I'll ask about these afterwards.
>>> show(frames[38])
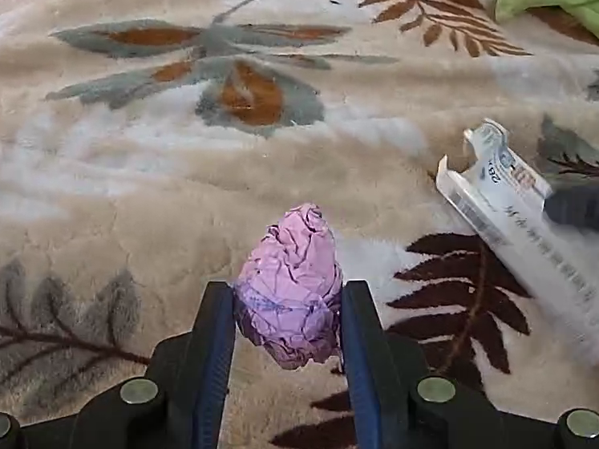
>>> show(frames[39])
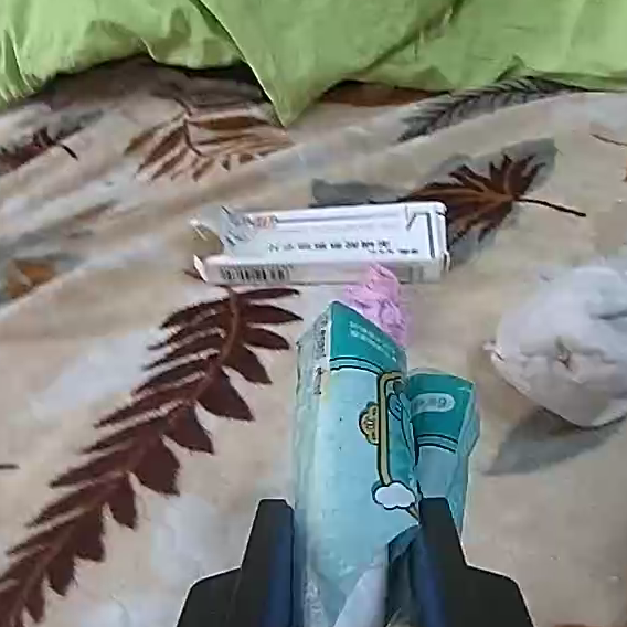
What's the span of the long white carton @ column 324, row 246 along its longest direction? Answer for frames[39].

That's around 11.0 centimetres.

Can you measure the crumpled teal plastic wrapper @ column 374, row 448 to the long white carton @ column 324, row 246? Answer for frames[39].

About 20.7 centimetres, straight-line.

